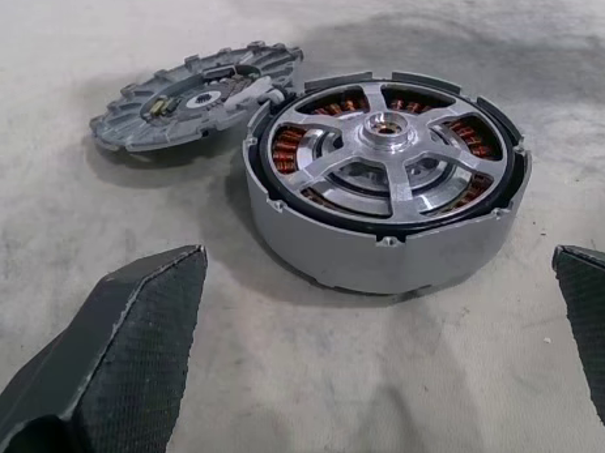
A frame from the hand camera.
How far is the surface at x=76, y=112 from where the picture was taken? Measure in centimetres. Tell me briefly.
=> The distance from the camera to the surface at x=76, y=112 is 21.7 cm.
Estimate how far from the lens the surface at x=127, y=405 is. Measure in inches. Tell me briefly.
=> The surface at x=127, y=405 lies at roughly 2.7 in from the camera.
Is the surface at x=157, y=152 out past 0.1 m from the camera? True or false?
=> true
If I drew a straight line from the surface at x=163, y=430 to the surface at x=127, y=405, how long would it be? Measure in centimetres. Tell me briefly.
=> Going straight from the surface at x=163, y=430 to the surface at x=127, y=405 covers 2.3 cm.
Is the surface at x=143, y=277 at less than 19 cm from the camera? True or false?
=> true
